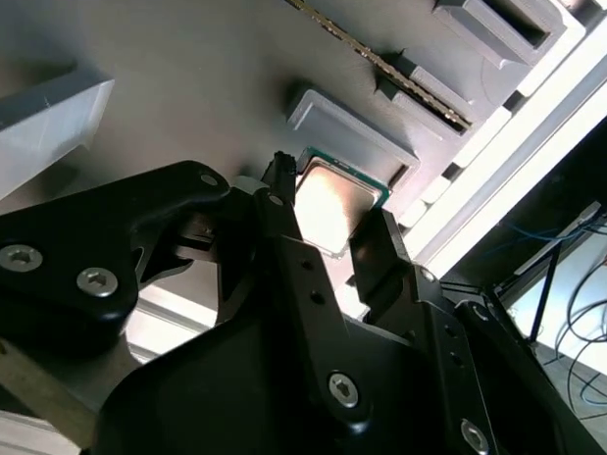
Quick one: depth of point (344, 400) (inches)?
~2.5 inches
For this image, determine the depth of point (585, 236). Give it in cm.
~107.4 centimetres
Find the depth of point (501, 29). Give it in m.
~0.127 metres
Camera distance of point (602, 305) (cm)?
~122.3 centimetres
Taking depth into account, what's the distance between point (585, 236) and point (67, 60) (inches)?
~50.3 inches
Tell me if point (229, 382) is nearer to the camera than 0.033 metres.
no
